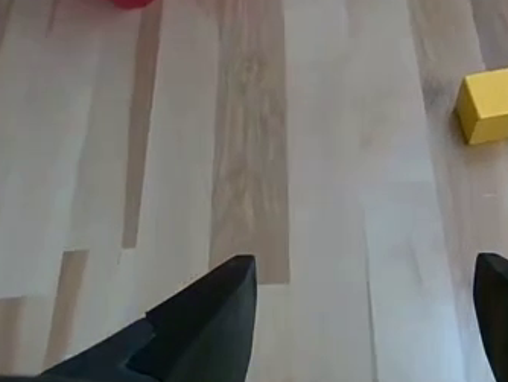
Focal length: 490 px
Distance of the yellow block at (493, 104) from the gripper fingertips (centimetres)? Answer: 20.0
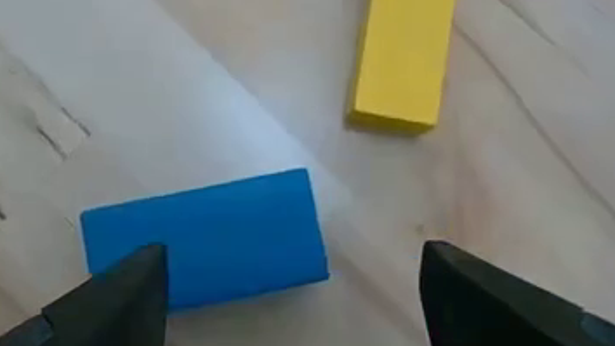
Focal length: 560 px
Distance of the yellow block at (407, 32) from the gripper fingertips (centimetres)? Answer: 9.0
